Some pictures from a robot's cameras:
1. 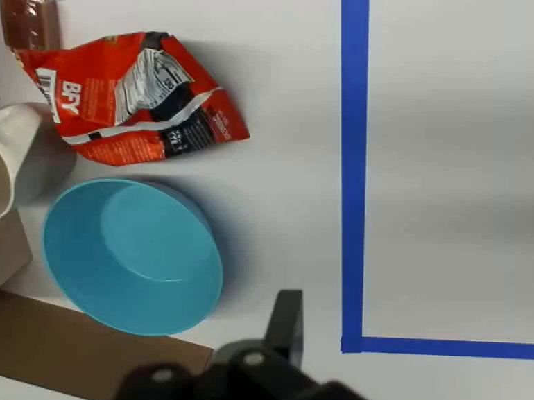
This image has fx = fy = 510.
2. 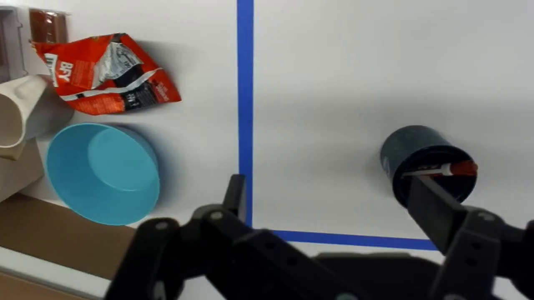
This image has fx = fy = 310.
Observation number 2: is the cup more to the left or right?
Right.
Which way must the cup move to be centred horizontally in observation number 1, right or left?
Right.
